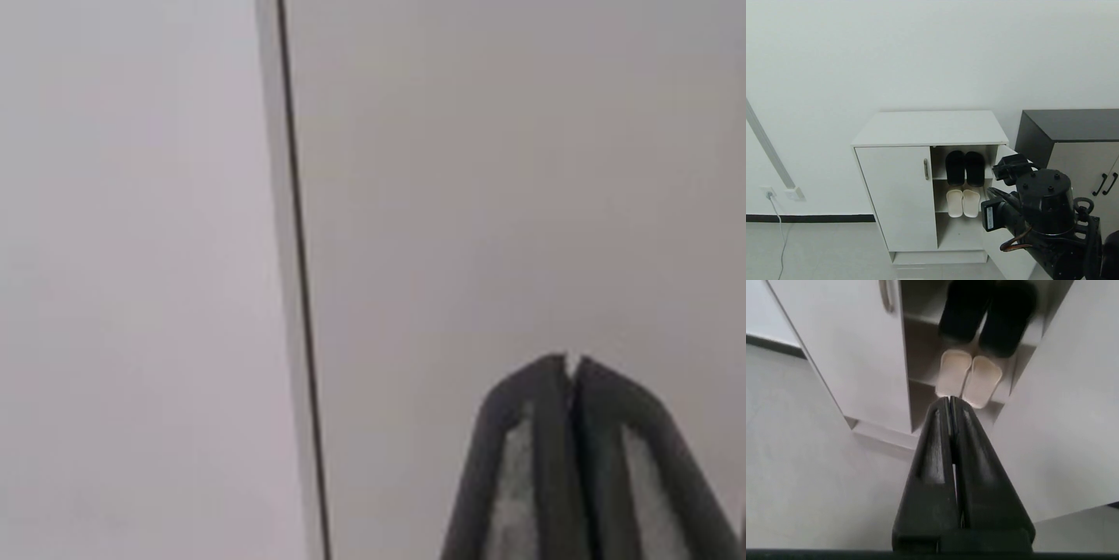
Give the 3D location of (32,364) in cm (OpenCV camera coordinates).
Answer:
(-24.2, 6.3, 92.7)

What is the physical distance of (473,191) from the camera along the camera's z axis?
1.826ft

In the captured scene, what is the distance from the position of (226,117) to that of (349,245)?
292mm

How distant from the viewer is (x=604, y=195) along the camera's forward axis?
1.845 feet

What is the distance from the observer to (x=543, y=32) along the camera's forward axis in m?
0.523

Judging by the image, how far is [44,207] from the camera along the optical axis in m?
0.861

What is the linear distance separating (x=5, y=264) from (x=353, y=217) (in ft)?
1.321

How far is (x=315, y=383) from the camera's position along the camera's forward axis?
598 mm

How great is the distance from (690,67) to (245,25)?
335mm

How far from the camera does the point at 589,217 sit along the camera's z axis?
567 mm

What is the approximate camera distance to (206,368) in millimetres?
932

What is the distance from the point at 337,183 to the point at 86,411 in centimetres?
46.5

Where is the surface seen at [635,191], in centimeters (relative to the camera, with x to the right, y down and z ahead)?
(11.6, -3.8, 56.2)

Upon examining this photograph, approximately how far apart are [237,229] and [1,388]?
8.63 inches

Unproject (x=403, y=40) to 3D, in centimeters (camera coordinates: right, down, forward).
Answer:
(1.3, -9.3, 52.0)

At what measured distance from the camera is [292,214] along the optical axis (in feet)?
1.806

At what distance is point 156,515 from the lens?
39.44 inches

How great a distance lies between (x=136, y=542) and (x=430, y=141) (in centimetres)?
58.7
